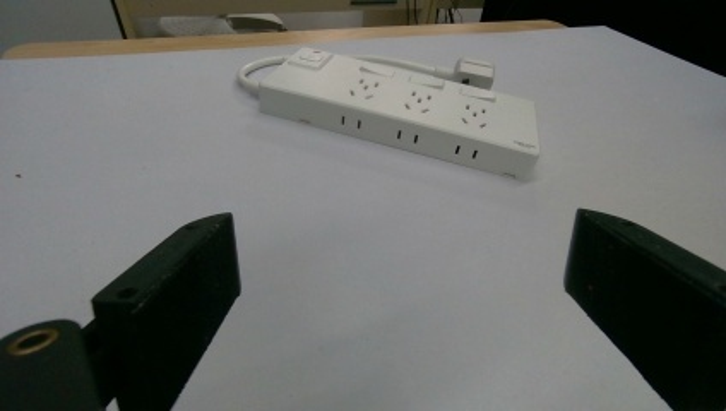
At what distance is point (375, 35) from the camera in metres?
0.518

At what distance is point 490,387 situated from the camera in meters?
0.161

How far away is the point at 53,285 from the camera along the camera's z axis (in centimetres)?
17.3

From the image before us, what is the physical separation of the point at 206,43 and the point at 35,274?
1.131ft

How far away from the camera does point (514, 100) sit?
31.3 centimetres

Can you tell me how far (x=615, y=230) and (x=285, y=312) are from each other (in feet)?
0.458

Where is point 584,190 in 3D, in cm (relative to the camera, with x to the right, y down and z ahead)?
(16.3, -1.1, 27.2)

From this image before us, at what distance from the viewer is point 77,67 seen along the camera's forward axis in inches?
12.76

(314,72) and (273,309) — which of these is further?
(314,72)

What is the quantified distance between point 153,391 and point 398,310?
0.133m

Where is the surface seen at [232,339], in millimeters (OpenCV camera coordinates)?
(-58, 59, 163)

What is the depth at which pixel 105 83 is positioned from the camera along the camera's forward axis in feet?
1.015

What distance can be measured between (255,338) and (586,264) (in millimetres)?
135

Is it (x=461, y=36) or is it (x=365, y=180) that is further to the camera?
(x=461, y=36)

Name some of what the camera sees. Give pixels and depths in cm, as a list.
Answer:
- plug (475, 72): 32.9 cm
- power strip (403, 112): 27.5 cm

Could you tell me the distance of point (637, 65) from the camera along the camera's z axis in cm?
48.7

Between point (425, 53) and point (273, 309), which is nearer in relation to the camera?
point (273, 309)

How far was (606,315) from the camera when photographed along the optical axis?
83 millimetres
